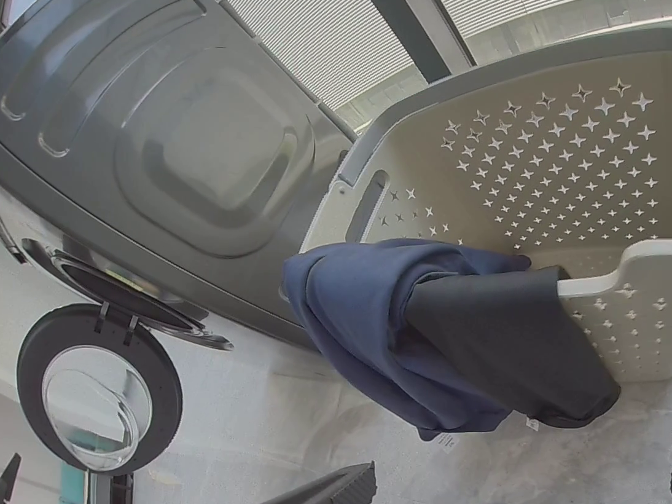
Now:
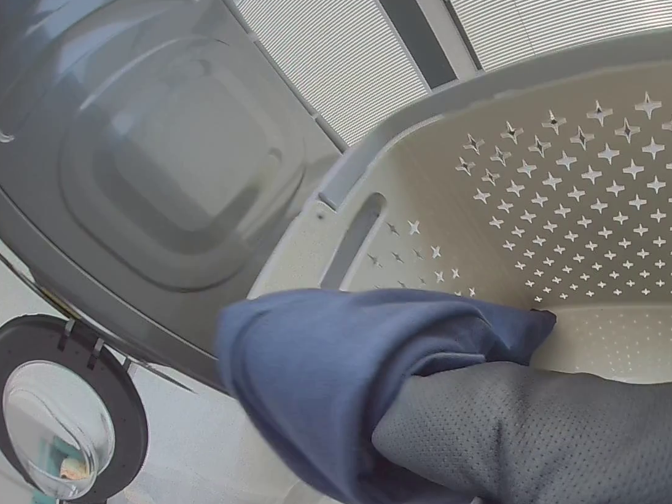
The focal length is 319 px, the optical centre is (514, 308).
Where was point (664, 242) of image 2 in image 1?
[612, 195]
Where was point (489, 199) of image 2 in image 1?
[469, 168]
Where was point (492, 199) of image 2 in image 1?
[471, 167]
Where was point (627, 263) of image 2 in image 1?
[585, 213]
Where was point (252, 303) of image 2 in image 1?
[305, 255]
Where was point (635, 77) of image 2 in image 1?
[570, 72]
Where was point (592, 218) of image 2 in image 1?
[551, 178]
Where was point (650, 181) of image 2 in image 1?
[592, 148]
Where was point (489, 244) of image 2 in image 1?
[472, 203]
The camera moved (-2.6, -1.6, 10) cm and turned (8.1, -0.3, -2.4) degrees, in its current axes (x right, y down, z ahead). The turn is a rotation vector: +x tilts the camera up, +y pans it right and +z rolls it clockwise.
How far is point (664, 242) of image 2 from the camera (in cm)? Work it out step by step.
Match in image 1: (612, 195)
Lens distortion: too large to triangulate
Depth by eye ≈ 33.5 cm
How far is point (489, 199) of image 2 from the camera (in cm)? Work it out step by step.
Match in image 1: (469, 168)
Lens distortion: too large to triangulate
Depth by eye ≈ 33.8 cm
